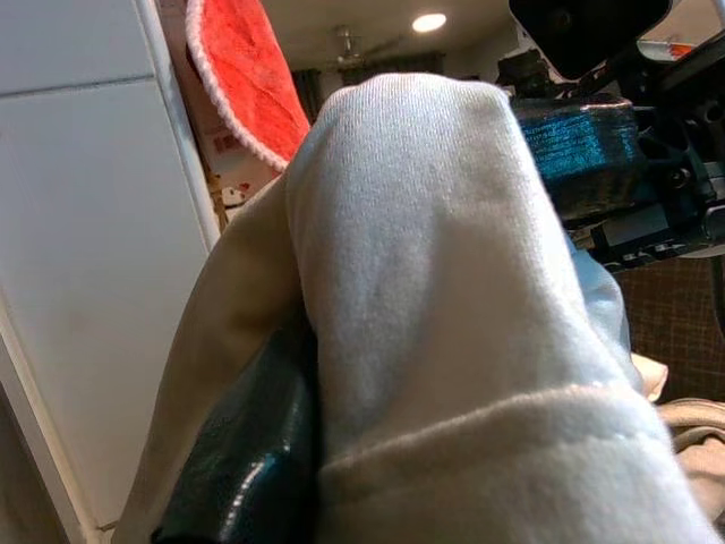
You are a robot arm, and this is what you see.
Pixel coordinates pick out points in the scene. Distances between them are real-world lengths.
range the spot at 150,448 to the spot at 677,244 ... 0.137 m
garment pixel ... 432,283
